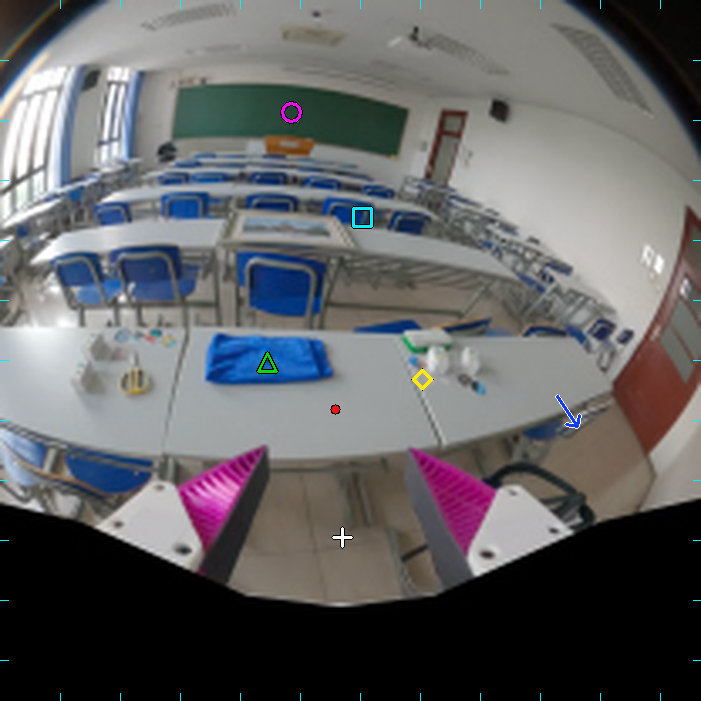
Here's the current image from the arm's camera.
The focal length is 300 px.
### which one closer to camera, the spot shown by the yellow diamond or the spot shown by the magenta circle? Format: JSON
{"answer": "spot shown by the yellow diamond"}

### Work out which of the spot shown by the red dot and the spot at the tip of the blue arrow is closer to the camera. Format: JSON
{"answer": "spot shown by the red dot"}

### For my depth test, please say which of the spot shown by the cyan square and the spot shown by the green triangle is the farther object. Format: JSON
{"answer": "spot shown by the cyan square"}

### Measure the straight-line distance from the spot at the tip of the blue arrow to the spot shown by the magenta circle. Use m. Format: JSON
{"answer_m": 7.316}

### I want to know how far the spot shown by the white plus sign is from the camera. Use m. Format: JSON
{"answer_m": 1.093}

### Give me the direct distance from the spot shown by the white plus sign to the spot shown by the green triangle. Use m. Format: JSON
{"answer_m": 0.896}

